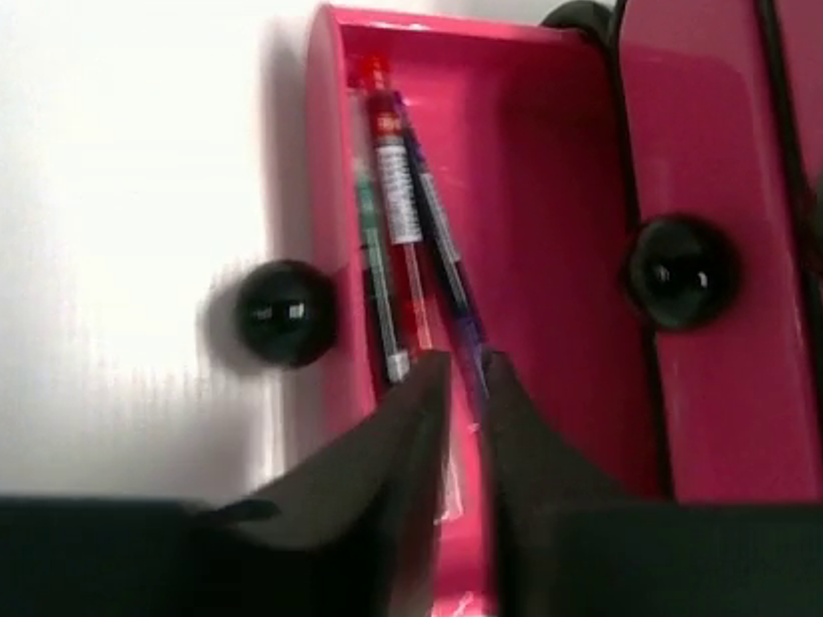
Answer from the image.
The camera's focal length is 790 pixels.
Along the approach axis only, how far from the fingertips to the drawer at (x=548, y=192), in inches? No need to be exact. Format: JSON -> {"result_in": 5}
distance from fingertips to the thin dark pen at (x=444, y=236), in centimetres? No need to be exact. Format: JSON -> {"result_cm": 11}
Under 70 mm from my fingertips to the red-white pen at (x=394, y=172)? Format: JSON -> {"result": false}
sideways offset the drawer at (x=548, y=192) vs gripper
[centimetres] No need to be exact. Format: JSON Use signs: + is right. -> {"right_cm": 2}
